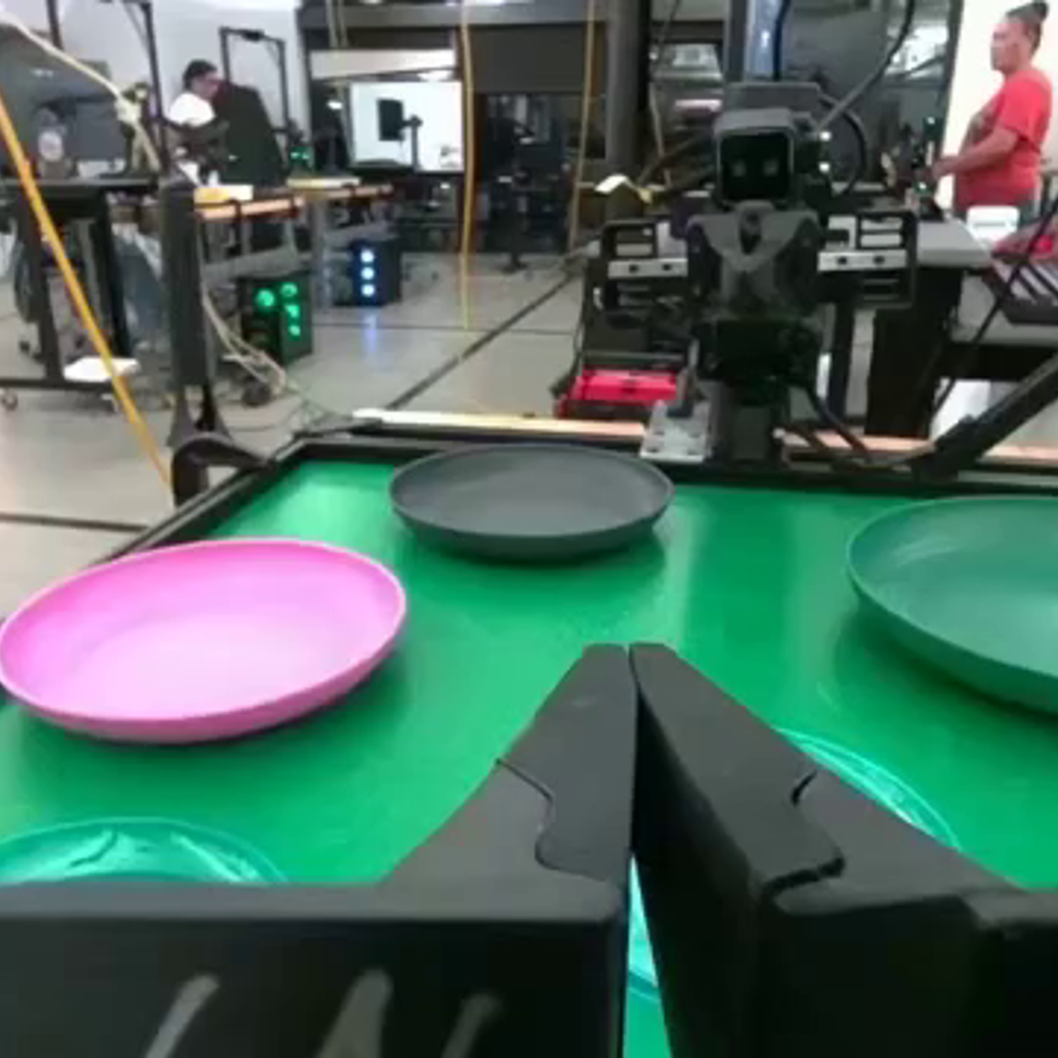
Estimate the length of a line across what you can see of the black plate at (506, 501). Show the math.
Real size ≈ 19.5 cm
Opposite edges: (392, 502), (668, 502)
Size in pixels = 668 − 392 = 276 px
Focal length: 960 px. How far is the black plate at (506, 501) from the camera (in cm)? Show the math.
Depth = focal length × real size / size in pixels = 960 × 19.5 / 276 = 67.8 cm
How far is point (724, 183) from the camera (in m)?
0.570
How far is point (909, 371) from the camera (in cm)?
116.0
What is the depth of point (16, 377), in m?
4.362
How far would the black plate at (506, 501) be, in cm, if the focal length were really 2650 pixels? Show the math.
Depth = focal length × real size / size in pixels = 2650 × 19.5 / 276 = 187.2 cm
